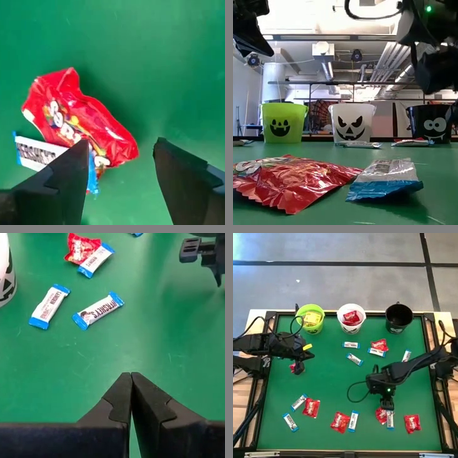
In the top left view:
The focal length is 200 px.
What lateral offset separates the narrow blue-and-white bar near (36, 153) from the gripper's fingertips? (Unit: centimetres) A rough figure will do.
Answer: 7 to the left
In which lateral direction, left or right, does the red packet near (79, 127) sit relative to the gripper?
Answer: left
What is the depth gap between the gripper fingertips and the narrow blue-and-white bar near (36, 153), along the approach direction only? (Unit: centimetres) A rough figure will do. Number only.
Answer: 5
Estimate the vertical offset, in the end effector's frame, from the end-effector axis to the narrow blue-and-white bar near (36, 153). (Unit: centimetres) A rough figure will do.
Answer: 3 down
